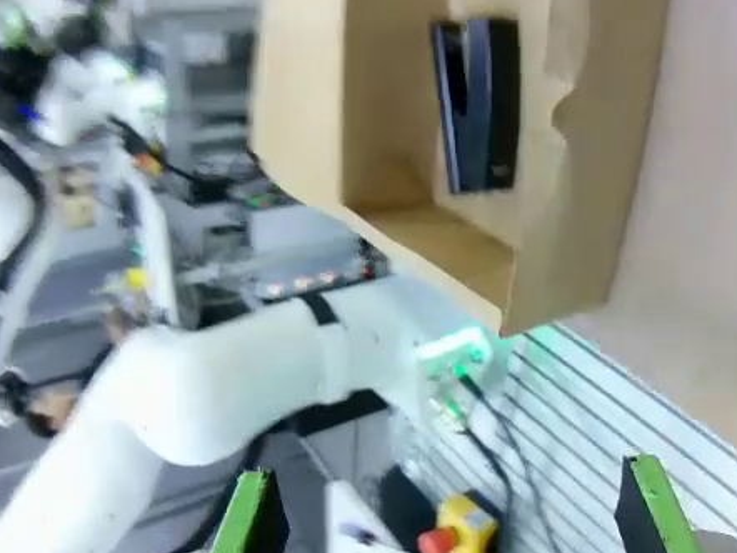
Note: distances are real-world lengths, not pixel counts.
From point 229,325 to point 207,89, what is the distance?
5.596ft

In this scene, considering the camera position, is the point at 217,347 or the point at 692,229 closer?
the point at 692,229

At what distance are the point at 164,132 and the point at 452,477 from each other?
1.652 meters

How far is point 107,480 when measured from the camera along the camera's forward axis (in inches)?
20.14

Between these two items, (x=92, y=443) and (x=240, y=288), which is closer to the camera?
(x=92, y=443)

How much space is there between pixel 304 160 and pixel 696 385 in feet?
1.078

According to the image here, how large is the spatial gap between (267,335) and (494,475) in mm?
349

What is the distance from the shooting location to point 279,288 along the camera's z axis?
2.475 metres

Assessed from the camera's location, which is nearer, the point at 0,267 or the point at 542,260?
the point at 542,260

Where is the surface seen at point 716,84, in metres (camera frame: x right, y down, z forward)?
(0.168, -0.098, 0.254)

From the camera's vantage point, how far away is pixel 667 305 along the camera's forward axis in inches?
12.12

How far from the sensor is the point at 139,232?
2.494 meters

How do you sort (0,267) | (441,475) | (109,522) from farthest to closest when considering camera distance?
1. (441,475)
2. (0,267)
3. (109,522)

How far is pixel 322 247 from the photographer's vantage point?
2501 mm

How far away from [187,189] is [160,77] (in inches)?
16.60

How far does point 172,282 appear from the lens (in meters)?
2.208

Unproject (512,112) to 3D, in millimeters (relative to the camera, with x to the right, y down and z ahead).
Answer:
(92, -108, 378)

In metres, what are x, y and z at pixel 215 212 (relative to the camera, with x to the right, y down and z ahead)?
(-0.601, -0.257, 2.341)

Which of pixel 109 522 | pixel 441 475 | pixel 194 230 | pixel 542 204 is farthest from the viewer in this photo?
pixel 194 230

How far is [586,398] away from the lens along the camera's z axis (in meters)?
0.566

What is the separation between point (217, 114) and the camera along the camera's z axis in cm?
204.8

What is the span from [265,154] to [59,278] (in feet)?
13.334

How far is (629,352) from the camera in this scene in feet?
1.113
